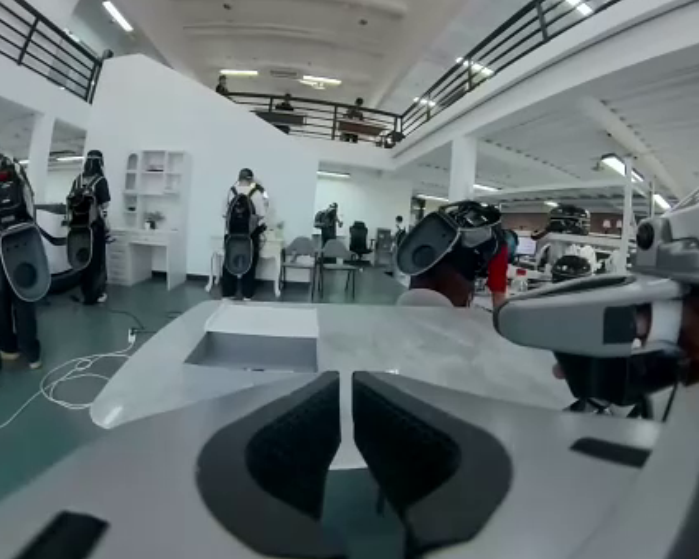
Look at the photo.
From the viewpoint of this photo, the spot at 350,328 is 0.75 m away.
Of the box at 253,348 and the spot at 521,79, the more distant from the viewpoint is the spot at 521,79.
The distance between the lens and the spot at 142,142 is 2.53 m.
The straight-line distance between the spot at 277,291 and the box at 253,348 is 2.84 m.
